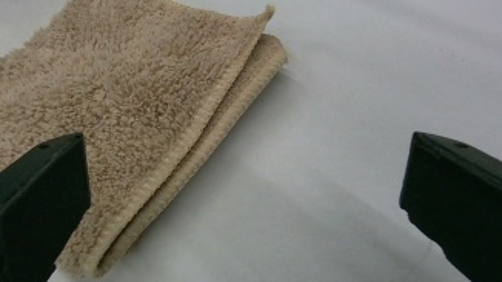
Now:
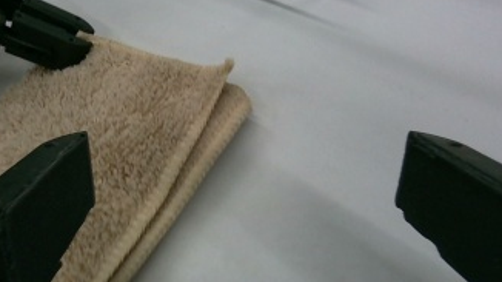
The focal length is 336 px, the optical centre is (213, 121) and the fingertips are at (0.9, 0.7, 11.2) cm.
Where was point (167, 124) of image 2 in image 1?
[203, 65]
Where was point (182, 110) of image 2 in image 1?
[218, 54]
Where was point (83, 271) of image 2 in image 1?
[114, 203]
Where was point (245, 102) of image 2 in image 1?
[281, 52]
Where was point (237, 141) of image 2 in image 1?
[273, 87]
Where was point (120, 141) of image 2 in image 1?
[155, 79]
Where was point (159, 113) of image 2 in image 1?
[195, 56]
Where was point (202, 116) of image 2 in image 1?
[239, 61]
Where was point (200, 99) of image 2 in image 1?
[237, 45]
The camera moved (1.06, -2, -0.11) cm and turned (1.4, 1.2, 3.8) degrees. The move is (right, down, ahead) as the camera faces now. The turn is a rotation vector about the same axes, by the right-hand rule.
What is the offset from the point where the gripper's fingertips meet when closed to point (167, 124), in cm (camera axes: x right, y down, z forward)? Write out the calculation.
In image 1: (203, 65)
Lens distortion: small
Without the rotation = (203, 65) rotated by (-1.4, -1.2, -3.8) degrees = (193, 74)
Disparity in y = 74 - 124 = -50 px
Pixels from centre = 74 - 121 = -47 px
Depth = (focal length * move down - pixels from centre * move ahead) / disparity = (336 * (-2) - (-47) * (-0.11)) / (-50) = (-672 - 5.17) / (-50) = -677.17 / (-50) = 13.5 cm
Right of the camera = (x - centre x) * depth / focal length = (167 - 213) * 13.5 / 336 = -1.8 cm
Down from the camera = (y - centre y) * depth / focal length = (124 - 121) * 13.5 / 336 = 0.1 cm
Offset = (right, down, depth) - fingertips = (-1.8, 0.1, 13.5) - (0.9, 0.7, 11.2) = (-2.7, -0.6, 2.3) cm
Between the fingers? no
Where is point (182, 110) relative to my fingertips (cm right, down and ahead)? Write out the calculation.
In image 1: (218, 54)
Lens distortion: small
Without the rotation = (218, 54) rotated by (-1.4, -1.2, -3.8) degrees = (207, 63)
Disparity in y = 63 - 110 = -47 px
Pixels from centre = 63 - 121 = -58 px
Depth = (focal length * move down - pixels from centre * move ahead) / disparity = (336 * (-2) - (-58) * (-0.11)) / (-47) = (-672 - 6.38) / (-47) = -678.38 / (-47) = 14.4 cm
Right of the camera = (x - centre x) * depth / focal length = (182 - 213) * 14.4 / 336 = -1.3 cm
Down from the camera = (y - centre y) * depth / focal length = (110 - 121) * 14.4 / 336 = -0.5 cm
Offset = (right, down, depth) - fingertips = (-1.3, -0.5, 14.4) - (0.9, 0.7, 11.2) = (-2.2, -1.2, 3.2) cm
Between the fingers? no
